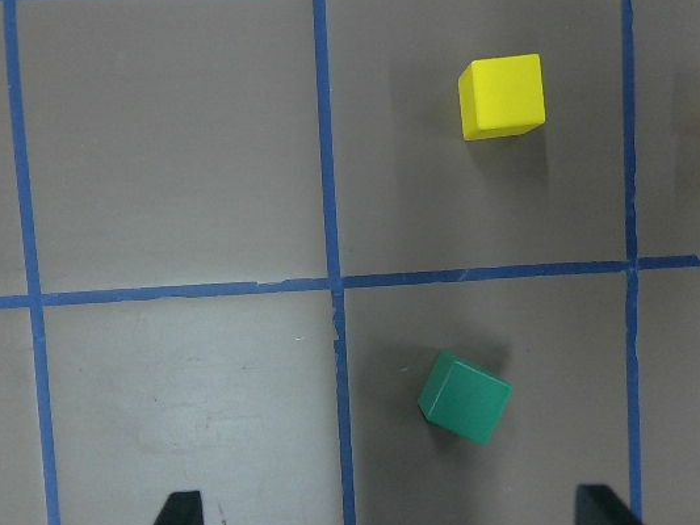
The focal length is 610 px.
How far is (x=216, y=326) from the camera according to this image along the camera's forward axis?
1.584 ft

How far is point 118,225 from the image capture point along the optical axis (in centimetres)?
47.7

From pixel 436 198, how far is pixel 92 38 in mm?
294

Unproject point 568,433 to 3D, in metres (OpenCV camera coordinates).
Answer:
(0.179, 0.141, 0.499)

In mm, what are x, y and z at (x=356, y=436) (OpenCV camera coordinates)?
(5, 142, 491)

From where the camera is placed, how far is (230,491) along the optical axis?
48.7 cm

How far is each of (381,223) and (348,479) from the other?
0.210m

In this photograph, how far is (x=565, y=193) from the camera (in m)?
0.493

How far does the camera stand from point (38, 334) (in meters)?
0.476

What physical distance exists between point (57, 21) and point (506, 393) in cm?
44.1

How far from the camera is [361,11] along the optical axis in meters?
0.481

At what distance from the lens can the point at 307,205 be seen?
0.484 metres

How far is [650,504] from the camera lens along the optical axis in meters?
0.505

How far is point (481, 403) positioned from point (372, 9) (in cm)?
31.2

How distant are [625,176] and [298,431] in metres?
0.333

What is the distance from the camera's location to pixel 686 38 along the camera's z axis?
19.46 inches

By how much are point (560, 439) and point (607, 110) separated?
0.268m

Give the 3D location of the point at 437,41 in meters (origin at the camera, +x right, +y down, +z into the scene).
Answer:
(0.069, -0.173, 0.485)
